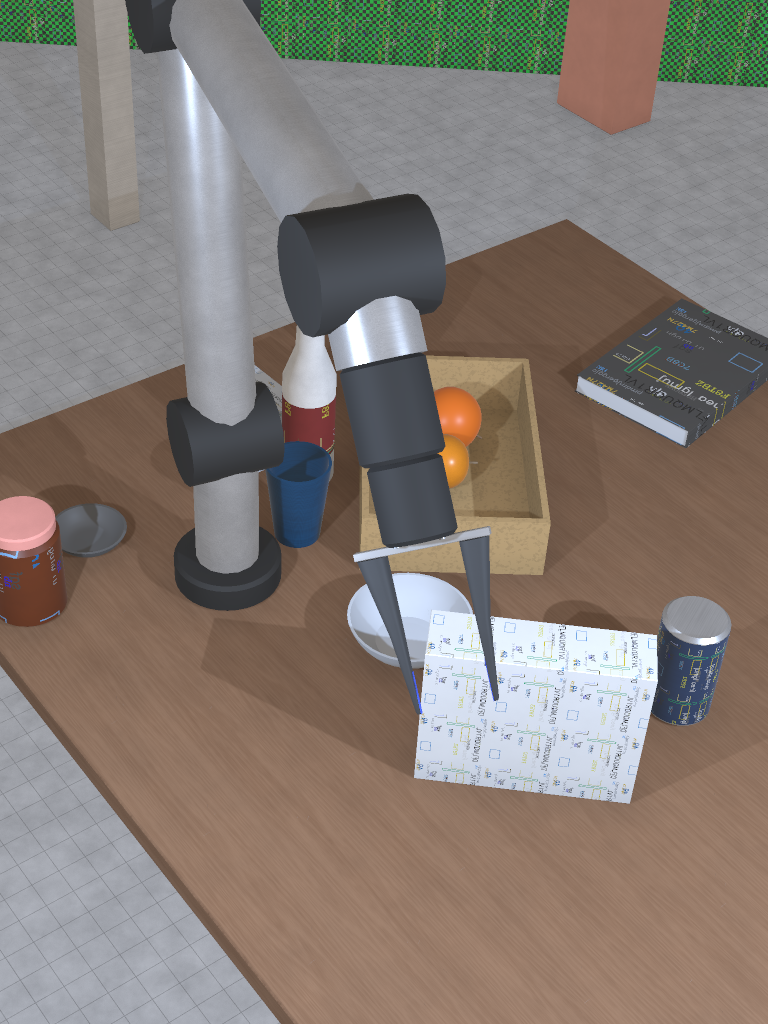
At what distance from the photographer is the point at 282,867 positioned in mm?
1441

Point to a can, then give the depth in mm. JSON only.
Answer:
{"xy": [689, 658], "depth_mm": 1527}

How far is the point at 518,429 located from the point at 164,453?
0.425 m

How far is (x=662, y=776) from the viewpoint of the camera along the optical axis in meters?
1.542

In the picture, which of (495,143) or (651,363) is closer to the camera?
(651,363)

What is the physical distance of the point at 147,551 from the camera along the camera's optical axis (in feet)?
5.740

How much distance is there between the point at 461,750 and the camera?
149.3 cm

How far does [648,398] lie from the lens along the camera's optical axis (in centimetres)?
196.2

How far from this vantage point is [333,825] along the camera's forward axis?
147.9cm

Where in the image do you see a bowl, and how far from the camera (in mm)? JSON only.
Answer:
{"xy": [90, 529], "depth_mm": 1766}

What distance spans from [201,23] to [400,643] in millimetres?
527

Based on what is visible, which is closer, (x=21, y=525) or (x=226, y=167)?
(x=226, y=167)

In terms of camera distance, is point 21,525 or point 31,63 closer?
point 21,525

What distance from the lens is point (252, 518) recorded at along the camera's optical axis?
164.9cm

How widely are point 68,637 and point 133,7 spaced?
2.079 feet

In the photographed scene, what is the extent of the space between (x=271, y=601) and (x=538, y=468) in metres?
0.330

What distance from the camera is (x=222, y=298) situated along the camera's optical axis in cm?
148.4

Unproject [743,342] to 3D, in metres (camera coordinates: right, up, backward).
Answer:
(0.462, 0.218, -2.064)

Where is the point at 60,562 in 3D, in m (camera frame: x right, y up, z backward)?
(-0.329, -0.051, -1.631)
